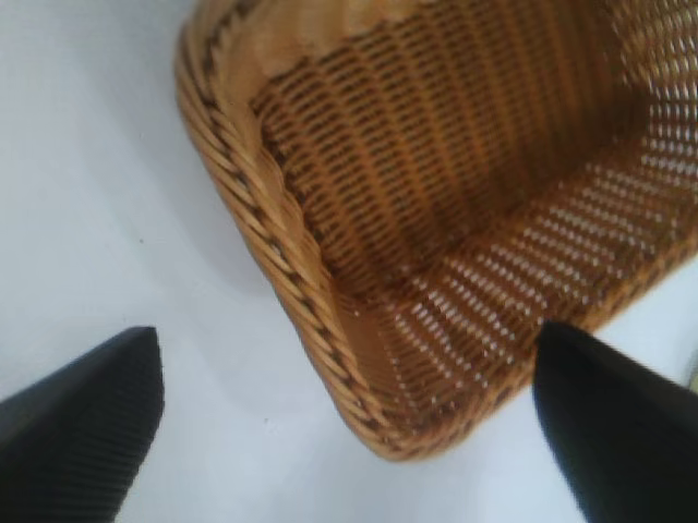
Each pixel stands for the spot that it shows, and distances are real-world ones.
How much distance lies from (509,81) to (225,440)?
0.24 metres

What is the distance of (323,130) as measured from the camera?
0.26 metres

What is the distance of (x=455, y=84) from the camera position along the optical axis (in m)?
0.29

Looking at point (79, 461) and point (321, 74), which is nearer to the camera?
point (79, 461)

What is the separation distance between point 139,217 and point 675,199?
263 millimetres

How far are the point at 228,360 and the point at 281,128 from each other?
0.12 meters

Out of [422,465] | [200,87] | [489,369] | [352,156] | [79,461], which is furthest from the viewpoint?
[422,465]

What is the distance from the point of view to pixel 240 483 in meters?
0.30

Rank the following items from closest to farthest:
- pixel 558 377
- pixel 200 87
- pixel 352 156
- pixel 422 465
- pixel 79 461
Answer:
pixel 79 461, pixel 558 377, pixel 200 87, pixel 352 156, pixel 422 465

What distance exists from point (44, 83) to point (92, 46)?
25mm

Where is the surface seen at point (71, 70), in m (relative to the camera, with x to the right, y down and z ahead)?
(-0.118, -0.074, 0.237)

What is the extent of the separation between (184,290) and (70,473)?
191 mm

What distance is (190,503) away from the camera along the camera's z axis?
0.29m

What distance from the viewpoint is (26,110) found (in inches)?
9.12

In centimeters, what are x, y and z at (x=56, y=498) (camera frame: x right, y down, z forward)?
(-4.0, 3.4, 7.7)

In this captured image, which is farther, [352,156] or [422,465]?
[422,465]

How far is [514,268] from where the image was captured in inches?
11.34

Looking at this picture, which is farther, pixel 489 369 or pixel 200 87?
pixel 489 369

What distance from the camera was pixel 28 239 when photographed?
237mm

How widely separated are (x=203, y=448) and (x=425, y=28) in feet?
0.78

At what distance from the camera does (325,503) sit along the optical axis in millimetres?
328

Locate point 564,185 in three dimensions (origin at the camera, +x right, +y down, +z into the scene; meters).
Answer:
(0.120, -0.035, 0.326)

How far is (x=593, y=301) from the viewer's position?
0.25 meters
